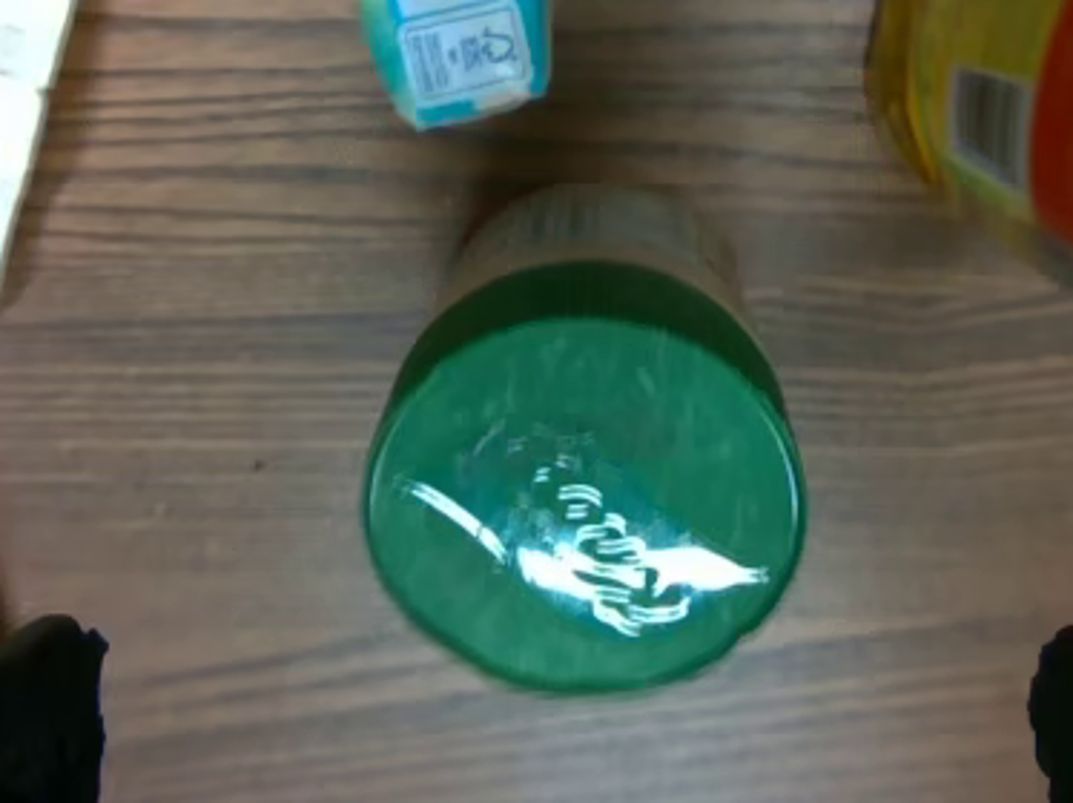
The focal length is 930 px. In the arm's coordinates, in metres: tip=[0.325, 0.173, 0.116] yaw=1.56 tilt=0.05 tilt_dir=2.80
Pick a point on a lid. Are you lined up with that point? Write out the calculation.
Lid: at (583, 488)
Spot straight below the gripper: (587, 479)
Gap right in the image ~ -0.001 m
Gap up in the image ~ -0.001 m
Image right, in the arm's axes = (cos(yaw), sin(yaw)) = (cos(1.56), sin(1.56)) = (0.011, 1.000)
Image up, in the arm's axes = (-sin(yaw), cos(yaw)) = (-1.000, 0.011)
Move = gap right * image right + gap up * image up = -0.001 * (0.011, 1.000) + (-0.001) * (-1.000, 0.011) = (0.001, -0.001) m
Target = tip + move = (0.325, 0.173) + (0.001, -0.001) = (0.326, 0.172) m
Distance to move = sqrt(0.001**2 + (-0.001)**2) = 0.001 m
Lined up (within 0.02 m)? 0.001 < 0.02, so yes
